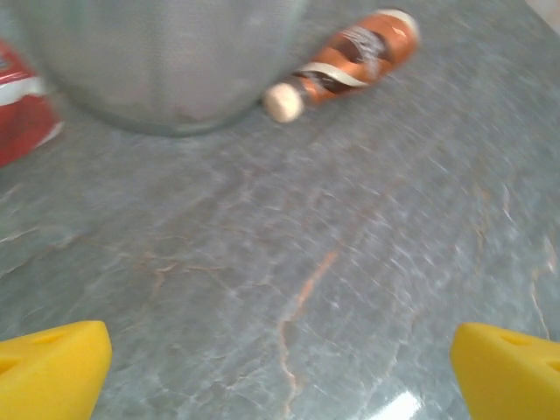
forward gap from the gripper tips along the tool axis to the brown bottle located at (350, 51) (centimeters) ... 26.7
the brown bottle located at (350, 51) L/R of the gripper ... right
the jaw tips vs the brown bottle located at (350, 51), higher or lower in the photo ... lower
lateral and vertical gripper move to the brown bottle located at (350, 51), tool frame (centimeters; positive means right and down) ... (6.1, -6.7)
